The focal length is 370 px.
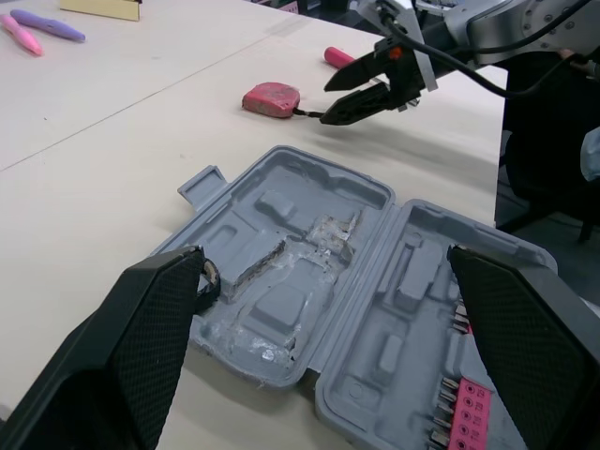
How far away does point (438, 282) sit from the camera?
0.26m

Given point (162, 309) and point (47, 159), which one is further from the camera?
point (47, 159)

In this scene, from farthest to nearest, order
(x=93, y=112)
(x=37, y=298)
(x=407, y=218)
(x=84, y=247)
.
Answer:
1. (x=93, y=112)
2. (x=407, y=218)
3. (x=84, y=247)
4. (x=37, y=298)

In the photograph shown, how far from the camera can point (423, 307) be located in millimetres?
245

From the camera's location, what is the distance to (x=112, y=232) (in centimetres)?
27.3

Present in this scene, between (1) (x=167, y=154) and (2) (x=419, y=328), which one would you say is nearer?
(2) (x=419, y=328)

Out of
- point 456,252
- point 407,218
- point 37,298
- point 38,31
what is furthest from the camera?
point 38,31

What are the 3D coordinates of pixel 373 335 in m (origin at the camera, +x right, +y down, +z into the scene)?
(0.045, 0.066, 0.225)

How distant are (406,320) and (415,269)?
40 millimetres

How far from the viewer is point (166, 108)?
41.4cm

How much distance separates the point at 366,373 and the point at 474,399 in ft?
0.19

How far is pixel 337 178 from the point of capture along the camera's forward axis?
32.5 centimetres

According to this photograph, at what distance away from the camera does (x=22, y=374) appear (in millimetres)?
195

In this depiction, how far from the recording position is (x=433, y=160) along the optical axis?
402 mm

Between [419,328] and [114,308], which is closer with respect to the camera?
[114,308]

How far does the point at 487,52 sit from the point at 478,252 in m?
0.31

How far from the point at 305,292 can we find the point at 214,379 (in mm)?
77

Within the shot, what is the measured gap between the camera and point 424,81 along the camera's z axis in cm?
34.4

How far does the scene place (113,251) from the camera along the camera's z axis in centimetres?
26.0

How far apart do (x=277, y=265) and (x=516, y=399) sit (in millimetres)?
194

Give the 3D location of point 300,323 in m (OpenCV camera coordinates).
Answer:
(0.000, 0.059, 0.228)

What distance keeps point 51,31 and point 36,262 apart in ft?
1.44

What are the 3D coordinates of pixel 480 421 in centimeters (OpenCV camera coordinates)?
(9.2, 9.9, 18.6)
